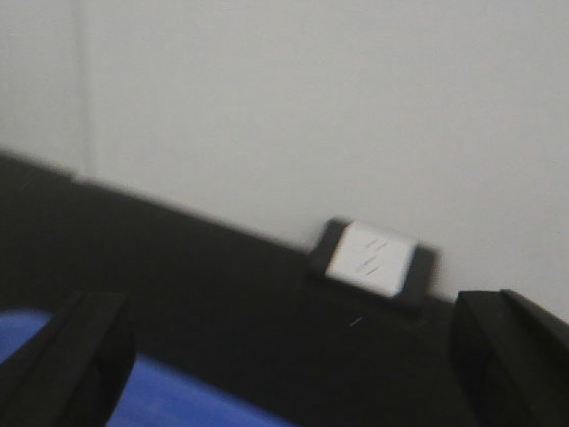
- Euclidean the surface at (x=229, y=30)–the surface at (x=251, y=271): 323 millimetres.
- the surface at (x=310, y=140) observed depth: 665 millimetres.
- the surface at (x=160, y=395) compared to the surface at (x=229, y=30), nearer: The surface at (x=160, y=395).
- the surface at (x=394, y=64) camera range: 596 millimetres.
